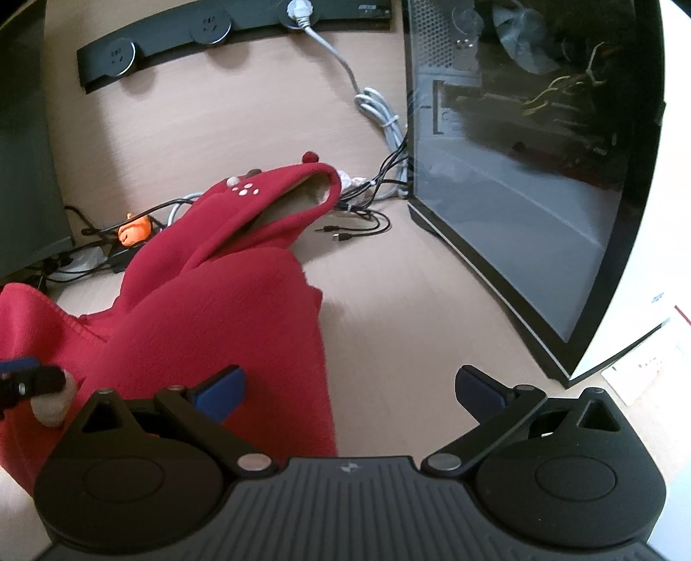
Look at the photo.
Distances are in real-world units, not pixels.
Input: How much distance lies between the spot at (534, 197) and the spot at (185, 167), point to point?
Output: 0.480 m
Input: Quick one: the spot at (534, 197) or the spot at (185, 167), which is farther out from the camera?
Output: The spot at (185, 167)
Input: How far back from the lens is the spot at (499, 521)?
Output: 0.040 m
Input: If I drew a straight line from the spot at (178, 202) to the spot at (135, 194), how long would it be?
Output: 0.121 m
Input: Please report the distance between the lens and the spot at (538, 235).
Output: 0.227 m
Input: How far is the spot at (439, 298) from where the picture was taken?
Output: 0.328 m
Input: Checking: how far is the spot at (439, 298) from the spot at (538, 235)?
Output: 0.128 m
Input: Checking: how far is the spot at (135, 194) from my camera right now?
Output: 0.427 m
